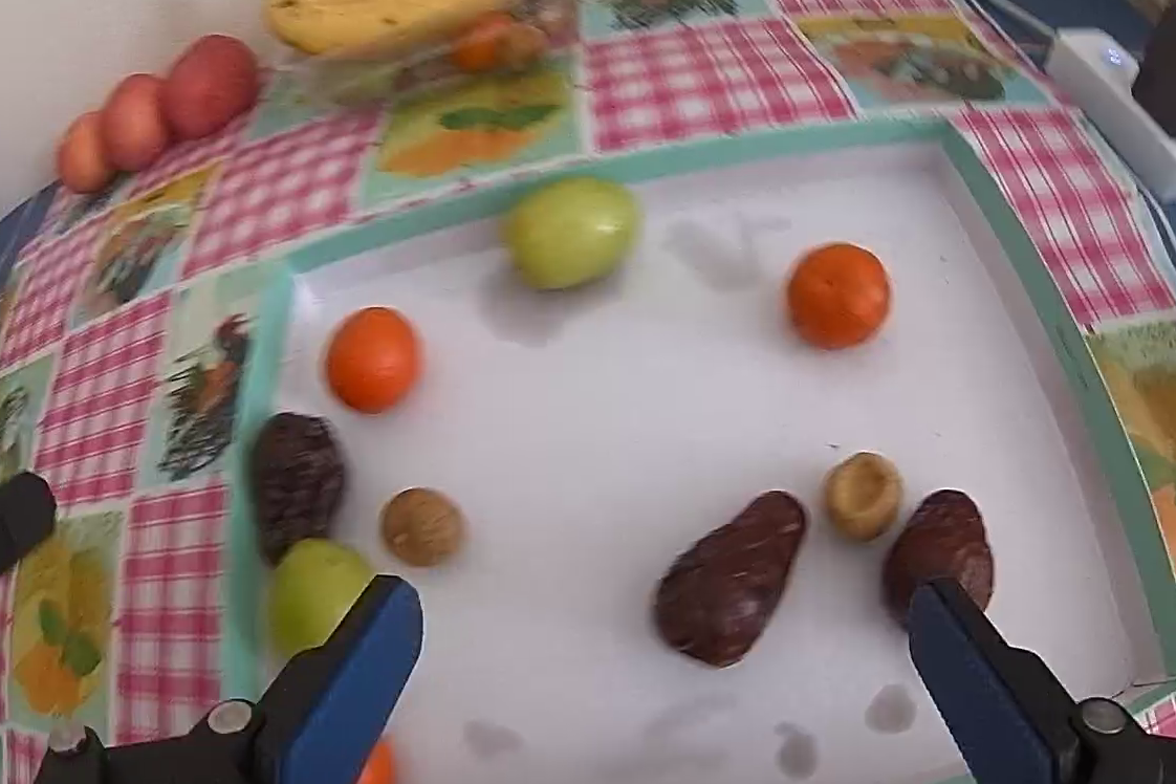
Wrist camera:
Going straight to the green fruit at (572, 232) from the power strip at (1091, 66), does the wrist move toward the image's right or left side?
Left.
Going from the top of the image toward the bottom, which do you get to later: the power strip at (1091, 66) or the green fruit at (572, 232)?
The green fruit.
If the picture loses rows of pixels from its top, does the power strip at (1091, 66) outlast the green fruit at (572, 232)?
No.
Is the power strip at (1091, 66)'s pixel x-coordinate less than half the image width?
No.
